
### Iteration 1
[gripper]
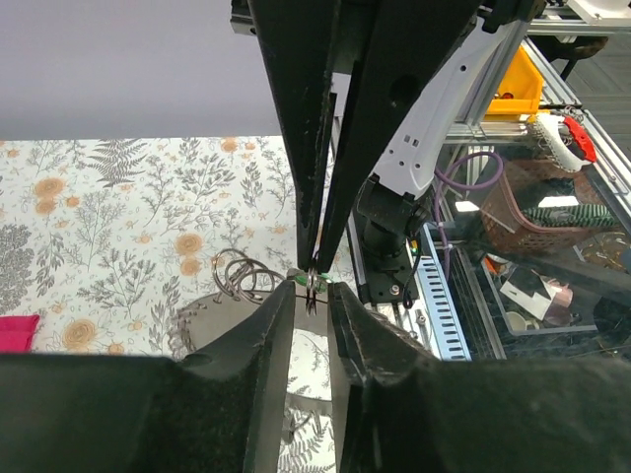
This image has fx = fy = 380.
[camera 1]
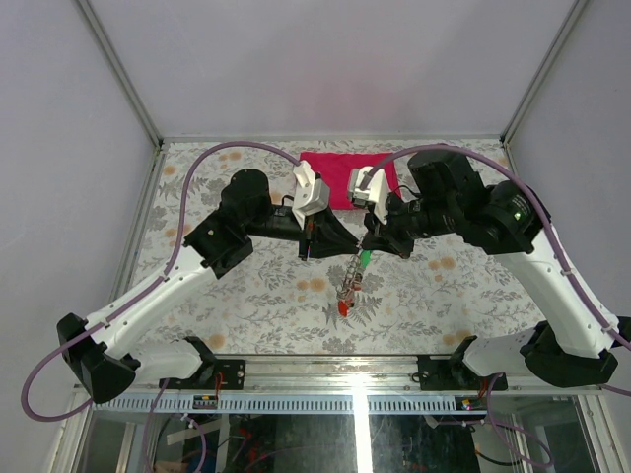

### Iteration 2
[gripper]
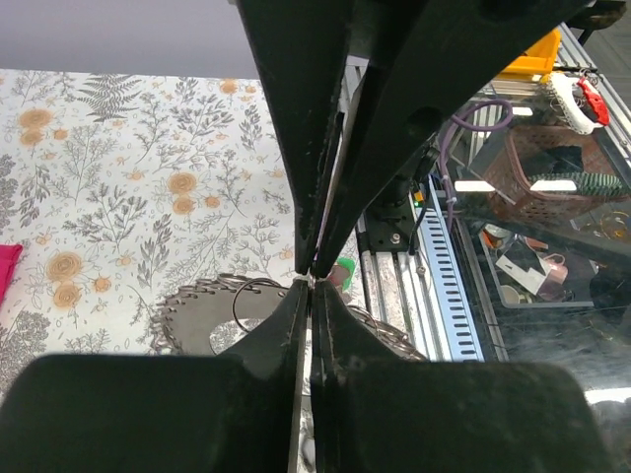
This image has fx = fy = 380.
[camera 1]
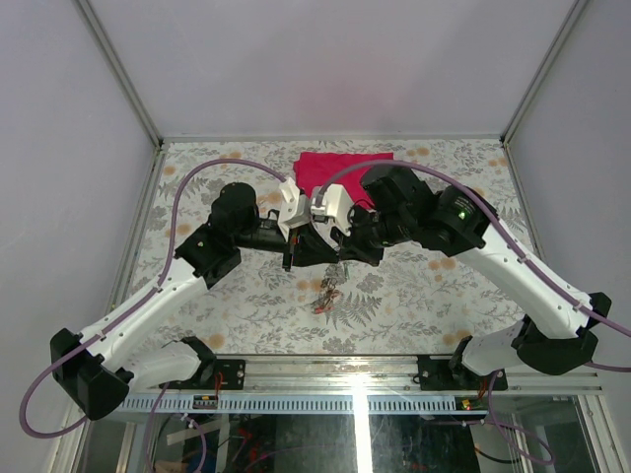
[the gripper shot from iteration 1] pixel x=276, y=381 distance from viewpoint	8.9 cm
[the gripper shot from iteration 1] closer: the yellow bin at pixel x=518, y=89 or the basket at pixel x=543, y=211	The basket
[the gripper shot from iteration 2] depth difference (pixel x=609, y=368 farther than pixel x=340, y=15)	40.6 cm
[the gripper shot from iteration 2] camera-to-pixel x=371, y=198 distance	10.6 cm
